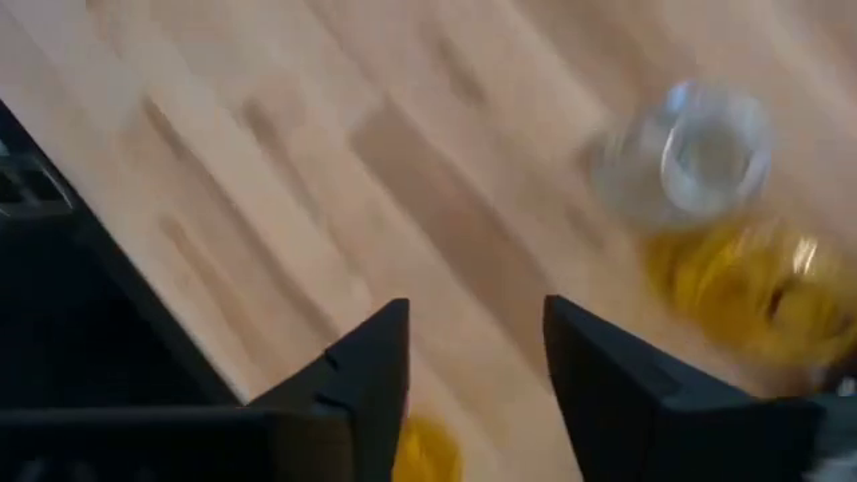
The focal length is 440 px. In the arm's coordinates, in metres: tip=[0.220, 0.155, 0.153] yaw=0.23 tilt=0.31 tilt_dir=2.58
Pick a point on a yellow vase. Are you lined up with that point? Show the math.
Yellow vase: pixel (750, 280)
Where the gripper would land: (513, 235)
Offset right in the picture ≈ 0.126 m
Offset up in the picture ≈ -0.018 m
Picture right, in the arm's axes = (cos(yaw), sin(yaw)) = (cos(0.23), sin(0.23)) = (0.974, 0.228)
Picture up, in the arm's axes = (-sin(yaw), cos(yaw)) = (-0.228, 0.974)
Move = offset right * picture right + offset up * picture up = 0.126 * (0.974, 0.228) + (-0.018) * (-0.228, 0.974) = (0.127, 0.011) m
Target = tip + move = (0.220, 0.155) + (0.127, 0.011) = (0.347, 0.166) m
Length of the move = sqrt(0.127^2 + 0.011^2) = 0.127 m
Lined up (within 0.02 m)? 0.127 >= 0.02, so no
